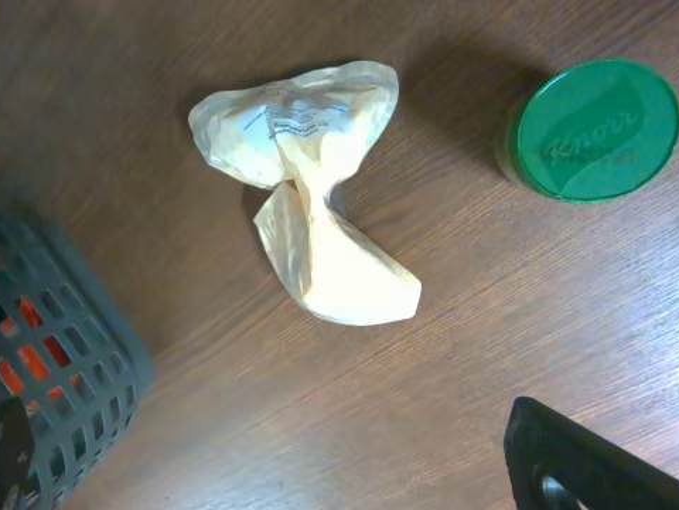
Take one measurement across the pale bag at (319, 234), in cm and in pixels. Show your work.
Actual span: about 16.6 cm
Edges: (288, 79), (337, 321)
Span in the image = sqrt((337 - 288)^2 + (321 - 79)^2) = 247 px
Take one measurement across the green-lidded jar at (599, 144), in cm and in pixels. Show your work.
Actual span: about 6.5 cm
Edges: (550, 80), (634, 190)
Span in the image = sqrt((634 - 550)^2 + (190 - 80)^2) = 138 px
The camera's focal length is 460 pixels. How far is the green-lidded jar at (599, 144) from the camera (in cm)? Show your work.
Distance from the camera = focal length * actual span / span in the image = 460 * 6.5 / 138 = 21.7 cm
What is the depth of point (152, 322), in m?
0.419
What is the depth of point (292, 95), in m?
0.291
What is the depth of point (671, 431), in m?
0.303
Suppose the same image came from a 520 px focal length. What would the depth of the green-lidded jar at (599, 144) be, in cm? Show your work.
Distance from the camera = focal length * actual span / span in the image = 520 * 6.5 / 138 = 24.5 cm
